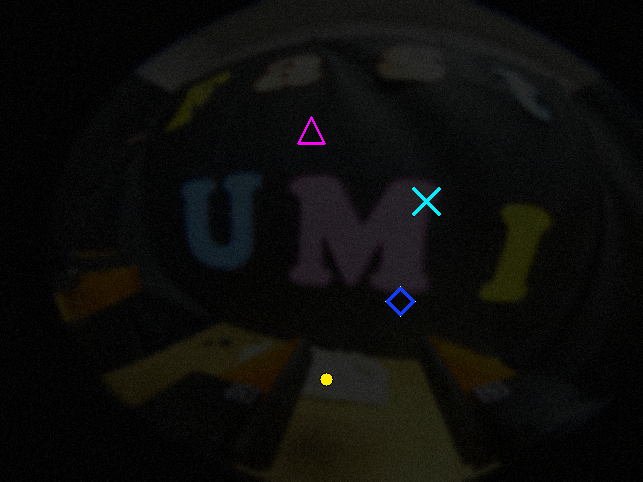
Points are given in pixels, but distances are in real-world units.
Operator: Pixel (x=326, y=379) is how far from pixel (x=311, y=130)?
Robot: Approximately 783 mm.
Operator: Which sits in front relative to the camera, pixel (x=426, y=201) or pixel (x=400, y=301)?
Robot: Pixel (x=426, y=201).
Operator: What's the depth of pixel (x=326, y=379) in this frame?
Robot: Approximately 500 mm.
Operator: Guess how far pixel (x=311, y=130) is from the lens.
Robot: Approximately 502 mm.
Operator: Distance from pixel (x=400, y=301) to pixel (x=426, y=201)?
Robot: Approximately 297 mm.
